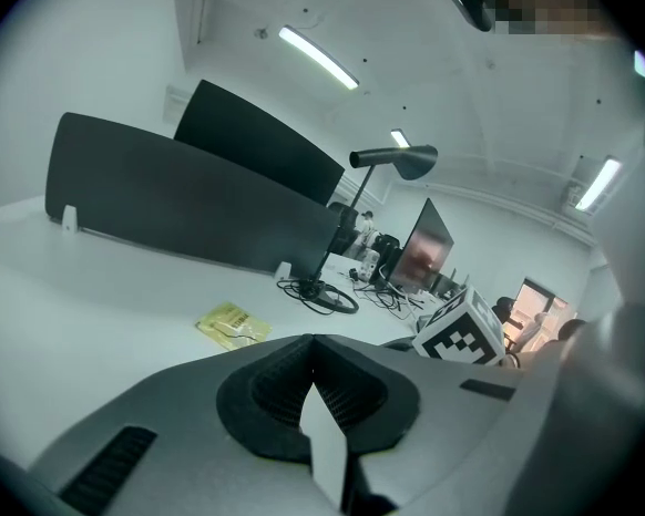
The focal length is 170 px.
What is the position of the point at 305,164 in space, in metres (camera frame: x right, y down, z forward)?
(-0.061, -0.346, 0.563)

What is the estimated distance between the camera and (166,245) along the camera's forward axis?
294mm

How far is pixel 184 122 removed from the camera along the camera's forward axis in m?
0.294

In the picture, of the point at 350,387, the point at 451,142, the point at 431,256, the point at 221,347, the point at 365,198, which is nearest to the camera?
the point at 350,387

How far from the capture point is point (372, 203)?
14.265ft

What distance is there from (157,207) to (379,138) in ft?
14.371

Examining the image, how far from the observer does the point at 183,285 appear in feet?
0.850

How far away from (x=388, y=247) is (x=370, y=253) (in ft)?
0.412

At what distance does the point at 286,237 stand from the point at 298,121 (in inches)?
134.21

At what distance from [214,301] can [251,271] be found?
18.8cm

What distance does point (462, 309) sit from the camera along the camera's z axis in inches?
5.02

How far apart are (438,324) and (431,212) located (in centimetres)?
63.1

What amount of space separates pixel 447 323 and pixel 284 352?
146mm

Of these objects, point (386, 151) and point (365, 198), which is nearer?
point (386, 151)

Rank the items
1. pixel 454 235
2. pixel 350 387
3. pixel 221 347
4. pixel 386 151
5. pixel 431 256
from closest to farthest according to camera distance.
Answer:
pixel 350 387 < pixel 221 347 < pixel 386 151 < pixel 431 256 < pixel 454 235

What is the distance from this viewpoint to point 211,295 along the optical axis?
28.1 cm

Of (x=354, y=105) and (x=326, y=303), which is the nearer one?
(x=326, y=303)

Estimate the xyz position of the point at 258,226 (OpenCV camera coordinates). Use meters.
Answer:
(-0.161, -0.080, 0.401)

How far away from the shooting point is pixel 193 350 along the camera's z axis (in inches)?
6.52

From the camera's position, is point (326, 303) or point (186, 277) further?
point (326, 303)

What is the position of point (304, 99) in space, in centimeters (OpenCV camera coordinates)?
(-31.2, -310.7, 248.0)

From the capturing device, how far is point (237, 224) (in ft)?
1.214

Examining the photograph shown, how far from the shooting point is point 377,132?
123.79 inches
